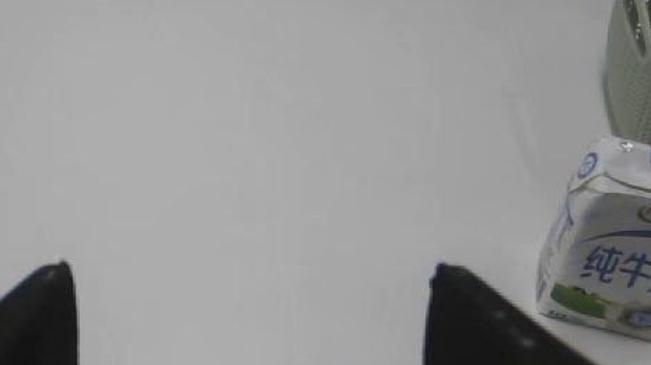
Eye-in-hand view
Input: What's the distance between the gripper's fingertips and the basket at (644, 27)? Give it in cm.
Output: About 39.0 cm.
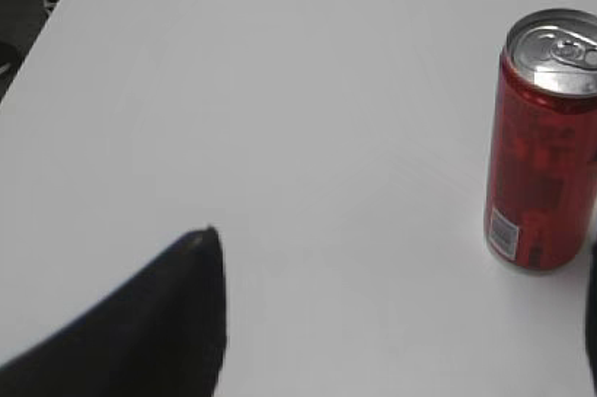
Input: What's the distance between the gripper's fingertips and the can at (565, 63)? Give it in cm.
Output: About 19.1 cm.
